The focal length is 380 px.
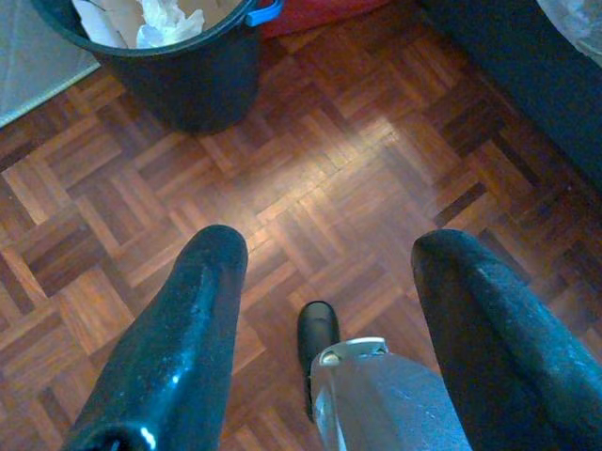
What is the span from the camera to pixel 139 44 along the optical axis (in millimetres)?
500

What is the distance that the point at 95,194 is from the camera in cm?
68.2

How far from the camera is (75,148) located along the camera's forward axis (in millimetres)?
699

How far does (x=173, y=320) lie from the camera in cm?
6.1

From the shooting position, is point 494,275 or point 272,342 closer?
point 494,275

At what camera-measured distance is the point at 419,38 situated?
2.445ft

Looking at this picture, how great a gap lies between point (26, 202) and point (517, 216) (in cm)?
88.7

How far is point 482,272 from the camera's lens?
0.07 m

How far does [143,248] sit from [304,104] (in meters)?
0.39

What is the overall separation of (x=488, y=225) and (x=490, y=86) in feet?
0.91

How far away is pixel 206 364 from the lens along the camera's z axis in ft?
0.20

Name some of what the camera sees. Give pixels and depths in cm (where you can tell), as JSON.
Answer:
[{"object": "bin", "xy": [189, 66]}, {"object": "parquet floor", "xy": [357, 151], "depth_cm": 69.7}]

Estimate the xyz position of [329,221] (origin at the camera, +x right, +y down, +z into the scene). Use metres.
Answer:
(0.050, -0.006, 0.671)

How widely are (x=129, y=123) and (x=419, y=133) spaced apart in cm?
54.5

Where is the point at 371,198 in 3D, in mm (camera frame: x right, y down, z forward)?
(125, -47, 680)

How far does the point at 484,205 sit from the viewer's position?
2.236 ft

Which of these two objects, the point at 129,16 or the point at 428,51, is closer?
the point at 129,16

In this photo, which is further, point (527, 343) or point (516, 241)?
point (516, 241)
